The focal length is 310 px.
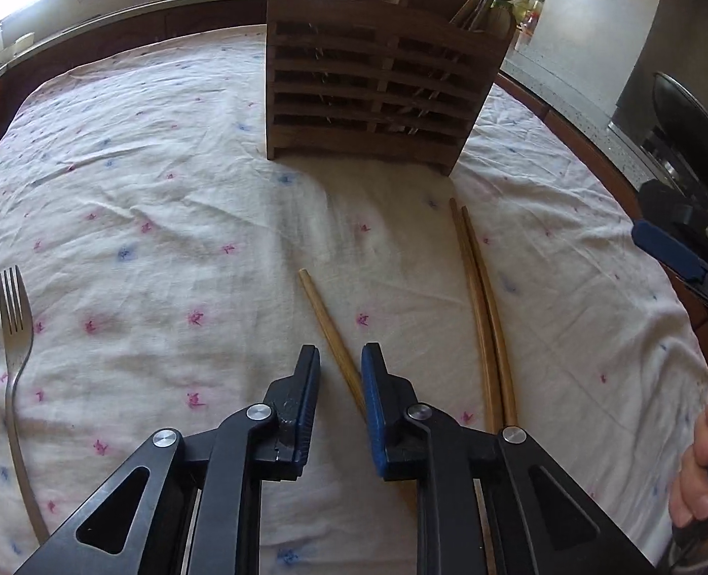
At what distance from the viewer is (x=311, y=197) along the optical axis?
0.591 ft

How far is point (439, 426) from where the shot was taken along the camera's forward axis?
7.6cm

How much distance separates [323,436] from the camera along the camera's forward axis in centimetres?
11.2

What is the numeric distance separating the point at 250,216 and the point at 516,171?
0.242 meters

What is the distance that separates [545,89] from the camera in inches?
15.71

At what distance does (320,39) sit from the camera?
0.131 metres

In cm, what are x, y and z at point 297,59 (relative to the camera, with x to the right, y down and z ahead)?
(-3.0, -12.9, 14.0)

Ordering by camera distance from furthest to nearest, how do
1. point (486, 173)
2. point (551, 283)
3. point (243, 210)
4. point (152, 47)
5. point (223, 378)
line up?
1. point (152, 47)
2. point (486, 173)
3. point (551, 283)
4. point (243, 210)
5. point (223, 378)

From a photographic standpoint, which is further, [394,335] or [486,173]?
[486,173]

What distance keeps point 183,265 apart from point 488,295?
6.40 inches

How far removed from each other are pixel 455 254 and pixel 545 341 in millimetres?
77

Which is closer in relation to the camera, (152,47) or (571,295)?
(571,295)

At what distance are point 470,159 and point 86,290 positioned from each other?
29.8cm

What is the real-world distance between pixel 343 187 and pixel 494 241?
0.350 feet

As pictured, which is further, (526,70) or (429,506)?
(526,70)

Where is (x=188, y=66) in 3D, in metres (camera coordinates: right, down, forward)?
(-0.203, -0.275, 0.277)

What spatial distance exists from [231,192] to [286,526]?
0.574ft

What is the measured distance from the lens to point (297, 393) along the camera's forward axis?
0.090 metres

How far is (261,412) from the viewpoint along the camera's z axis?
0.078 meters

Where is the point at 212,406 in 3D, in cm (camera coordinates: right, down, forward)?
(-5.5, 4.7, 10.8)

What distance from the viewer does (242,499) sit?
2.00 inches

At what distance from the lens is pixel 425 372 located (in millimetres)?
136

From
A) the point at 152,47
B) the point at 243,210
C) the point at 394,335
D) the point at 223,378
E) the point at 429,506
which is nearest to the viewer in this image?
the point at 429,506
